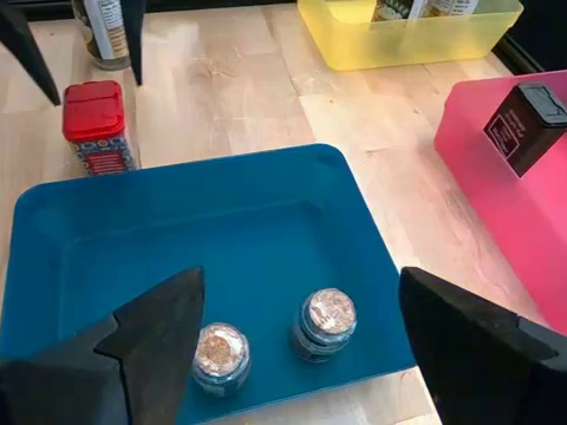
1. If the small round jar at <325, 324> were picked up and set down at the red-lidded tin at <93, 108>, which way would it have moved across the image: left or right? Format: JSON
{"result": "left"}
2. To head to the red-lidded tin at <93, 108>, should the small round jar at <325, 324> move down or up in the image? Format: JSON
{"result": "up"}
